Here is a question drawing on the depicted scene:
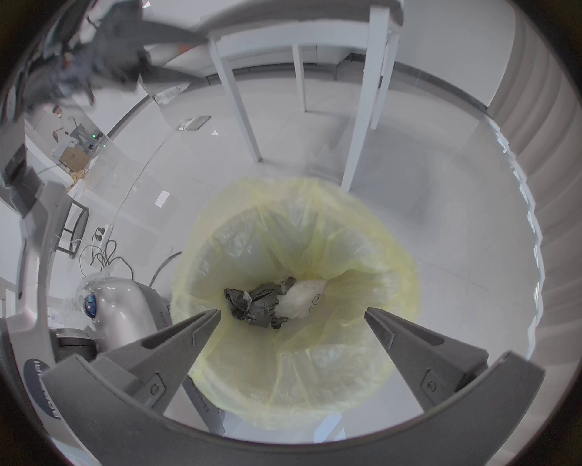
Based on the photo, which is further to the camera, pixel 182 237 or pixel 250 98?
pixel 250 98

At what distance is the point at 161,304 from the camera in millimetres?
215

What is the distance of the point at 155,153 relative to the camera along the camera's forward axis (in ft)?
2.376

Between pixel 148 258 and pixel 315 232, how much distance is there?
2.086ft

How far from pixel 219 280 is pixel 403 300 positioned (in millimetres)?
214

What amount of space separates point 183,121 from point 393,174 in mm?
1290

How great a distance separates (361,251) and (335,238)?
0.102ft

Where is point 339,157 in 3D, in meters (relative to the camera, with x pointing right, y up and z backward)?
(0.170, 0.267, -0.502)

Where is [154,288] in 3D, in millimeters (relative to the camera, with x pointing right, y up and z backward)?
(-470, -189, -416)

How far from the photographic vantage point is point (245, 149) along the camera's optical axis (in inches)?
22.76

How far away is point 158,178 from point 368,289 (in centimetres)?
93.4

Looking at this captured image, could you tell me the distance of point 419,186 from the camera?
1.394 ft

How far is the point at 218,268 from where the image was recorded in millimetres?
184

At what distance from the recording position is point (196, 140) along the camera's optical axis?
2.207 feet

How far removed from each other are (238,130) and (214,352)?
0.818 metres

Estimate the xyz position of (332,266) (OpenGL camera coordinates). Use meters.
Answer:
(0.054, -0.043, -0.201)

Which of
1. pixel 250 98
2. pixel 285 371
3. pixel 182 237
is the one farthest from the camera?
pixel 250 98

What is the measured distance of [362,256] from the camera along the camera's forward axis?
15.5 cm

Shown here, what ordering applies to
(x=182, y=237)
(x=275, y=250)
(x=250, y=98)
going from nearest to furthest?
(x=275, y=250) < (x=182, y=237) < (x=250, y=98)

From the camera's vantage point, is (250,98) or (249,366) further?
(250,98)

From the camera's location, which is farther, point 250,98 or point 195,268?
point 250,98

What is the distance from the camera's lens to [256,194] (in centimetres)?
17.9

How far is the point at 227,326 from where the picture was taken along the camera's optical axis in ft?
0.587
